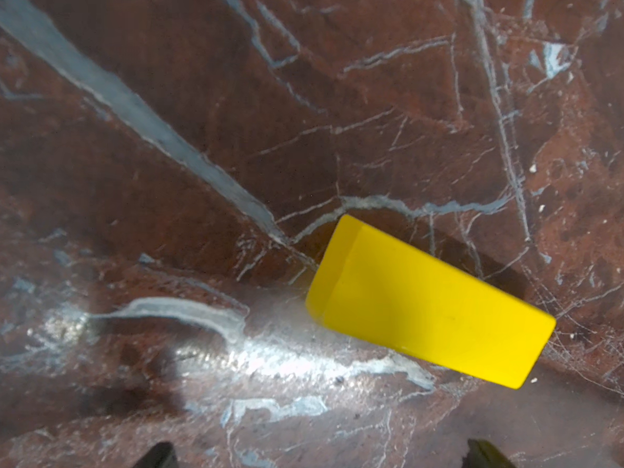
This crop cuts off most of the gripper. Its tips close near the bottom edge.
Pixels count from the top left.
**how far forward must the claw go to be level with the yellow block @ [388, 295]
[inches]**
Roughly 1.0 inches

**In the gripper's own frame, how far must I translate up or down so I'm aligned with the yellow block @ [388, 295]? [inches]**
1.3 inches up

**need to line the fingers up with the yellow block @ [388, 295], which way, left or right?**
Right

